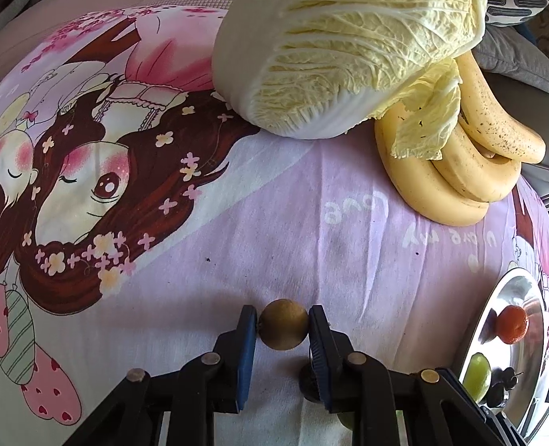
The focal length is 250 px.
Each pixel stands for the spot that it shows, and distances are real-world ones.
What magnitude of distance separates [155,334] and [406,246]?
177 mm

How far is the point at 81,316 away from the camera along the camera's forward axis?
10.7cm

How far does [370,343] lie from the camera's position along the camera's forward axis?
0.135m

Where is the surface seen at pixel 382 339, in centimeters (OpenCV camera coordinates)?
(7.1, 7.5, 13.7)

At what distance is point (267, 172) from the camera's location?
15.6 cm

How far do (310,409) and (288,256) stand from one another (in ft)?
0.320

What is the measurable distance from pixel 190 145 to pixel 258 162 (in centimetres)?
4.8

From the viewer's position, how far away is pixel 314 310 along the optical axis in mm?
112

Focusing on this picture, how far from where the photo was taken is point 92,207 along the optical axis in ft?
0.424

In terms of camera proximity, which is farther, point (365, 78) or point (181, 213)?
point (181, 213)

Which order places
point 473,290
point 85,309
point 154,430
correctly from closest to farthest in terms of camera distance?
point 154,430
point 85,309
point 473,290

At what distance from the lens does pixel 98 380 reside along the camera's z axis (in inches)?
3.76

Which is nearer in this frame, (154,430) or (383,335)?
(154,430)

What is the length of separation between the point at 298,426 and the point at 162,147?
0.655 feet

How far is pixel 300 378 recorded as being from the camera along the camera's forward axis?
0.117 meters

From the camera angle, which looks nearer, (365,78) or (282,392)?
(365,78)

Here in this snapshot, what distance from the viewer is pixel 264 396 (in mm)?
114

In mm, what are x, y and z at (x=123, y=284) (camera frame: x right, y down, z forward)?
(-88, 33, 119)

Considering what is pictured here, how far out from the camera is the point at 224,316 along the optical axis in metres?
0.125

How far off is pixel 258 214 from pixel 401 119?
0.112 meters

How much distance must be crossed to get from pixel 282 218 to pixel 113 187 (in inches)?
4.43

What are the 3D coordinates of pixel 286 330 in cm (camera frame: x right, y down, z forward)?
(0.6, 5.1, 10.8)

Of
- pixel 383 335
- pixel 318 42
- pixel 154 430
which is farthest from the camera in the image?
pixel 383 335
